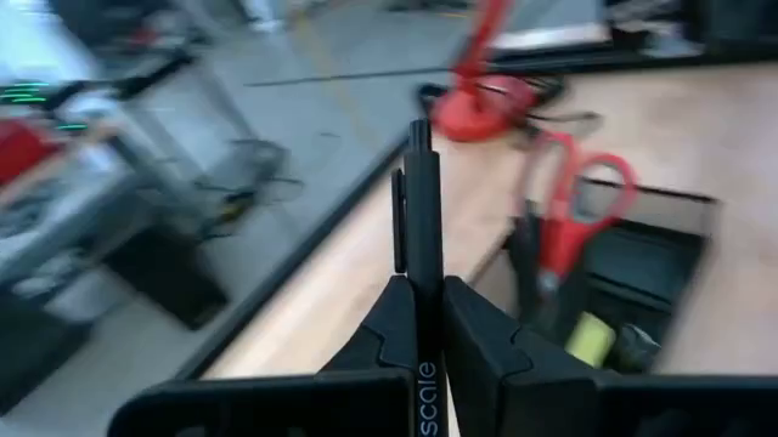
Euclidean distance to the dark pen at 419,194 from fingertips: 2.7 centimeters
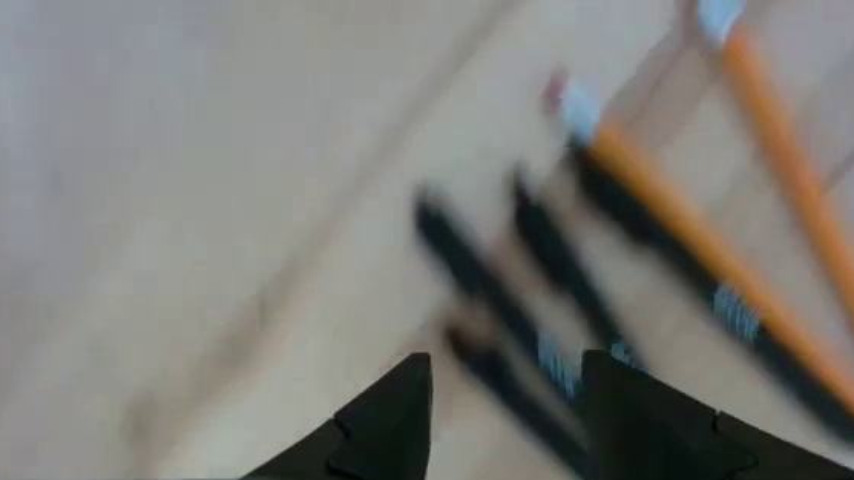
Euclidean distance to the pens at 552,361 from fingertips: 5.5 centimeters
